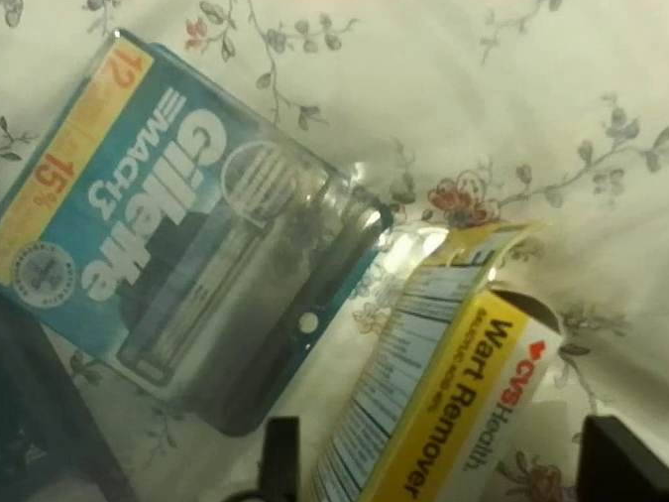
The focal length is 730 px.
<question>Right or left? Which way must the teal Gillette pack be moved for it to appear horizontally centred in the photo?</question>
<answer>Right.</answer>
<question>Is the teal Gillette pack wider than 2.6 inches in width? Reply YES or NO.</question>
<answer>YES.</answer>
